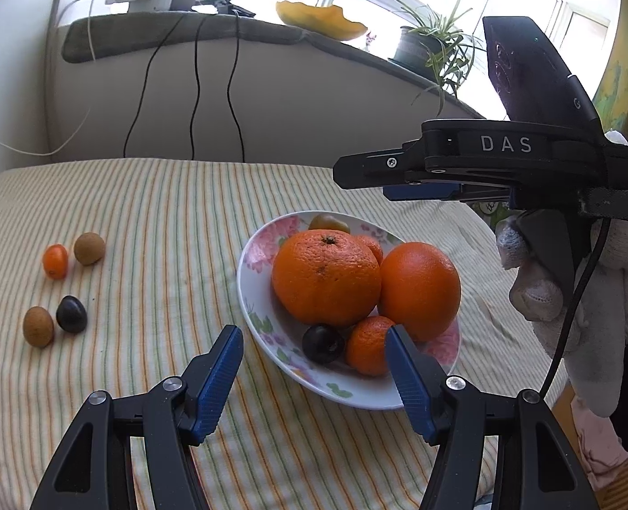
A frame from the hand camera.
The real-world distance between the dark plum at pixel <323, 343> and the small mandarin at pixel <366, 346> is approximately 2.5 cm.
The distance from the camera to the wall at pixel <284, 109> exceeds that to the brown fruit at pixel <90, 249> by 28.5 cm.
Relative to the camera, the flowered plate at pixel <257, 319> sits at a depth of 15.2 cm.
The offset in depth of the greenish fruit at pixel <329, 222> relative to the small mandarin at pixel <366, 346> is 6.8 cm.
